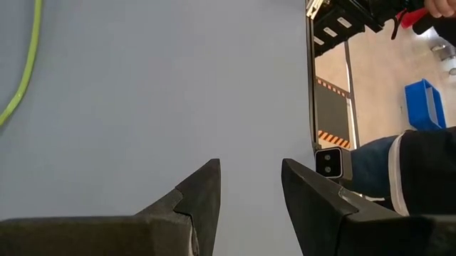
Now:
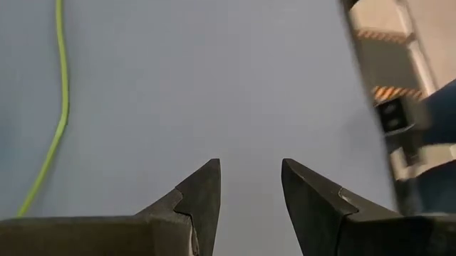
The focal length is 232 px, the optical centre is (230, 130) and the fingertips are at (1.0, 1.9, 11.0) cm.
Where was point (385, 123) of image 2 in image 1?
[319, 168]
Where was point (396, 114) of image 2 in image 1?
[330, 162]
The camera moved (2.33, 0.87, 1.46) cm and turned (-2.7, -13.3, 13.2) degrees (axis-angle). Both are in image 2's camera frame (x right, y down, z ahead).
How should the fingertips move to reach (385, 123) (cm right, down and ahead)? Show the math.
Same point in image 1: (319, 168)
Lens distortion: small
With the camera's turn undone = (319, 168) rotated by (2.7, 13.3, -13.2) degrees = (393, 130)
Parallax in x = 393 − 385 = 8 px, too small to triangulate
Estimated depth ≈ 28.9 cm
Right of the camera ≈ 19.6 cm
Down from the camera ≈ -0.9 cm
From the fingertips = (right, down, depth) − fingertips = (19.6, -0.9, 28.9) − (1.0, 1.9, 11.0) = (18.6, -2.8, 17.9) cm
Between the fingers? no
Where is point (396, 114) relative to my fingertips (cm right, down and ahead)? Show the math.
Same point in image 1: (330, 162)
Lens distortion: small
With the camera's turn undone = (330, 162) rotated by (2.7, 13.3, -13.2) degrees = (406, 121)
Parallax in x = 406 − 396 = 10 px
Pixels from centre = 406 − 230 = 176 px
Depth = (focal length × move right − pixels from centre × move ahead) / parallax = (232 × 2.33 − 176 × 1.46) / 10 = (540.56 − 256.96) / 10 = 283.6 / 10 = 28.4 cm
Right of the camera ≈ 20.7 cm
Down from the camera ≈ -2.0 cm
From the fingertips = (right, down, depth) − fingertips = (20.7, -2.0, 28.4) − (1.0, 1.9, 11.0) = (19.7, -3.9, 17.4) cm
Between the fingers? no
